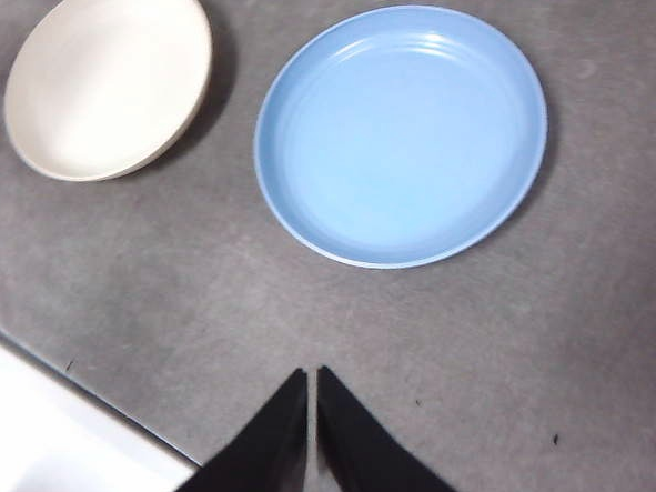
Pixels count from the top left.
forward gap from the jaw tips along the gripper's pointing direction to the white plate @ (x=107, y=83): 37.5 centimetres
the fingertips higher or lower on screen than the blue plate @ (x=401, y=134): lower
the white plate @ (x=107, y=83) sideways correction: left by 18.2 centimetres
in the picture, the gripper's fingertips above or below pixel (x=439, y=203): below
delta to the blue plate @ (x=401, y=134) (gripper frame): right by 6.8 centimetres, up by 2.7 centimetres, forward by 27.6 centimetres
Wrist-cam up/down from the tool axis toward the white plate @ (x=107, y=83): up
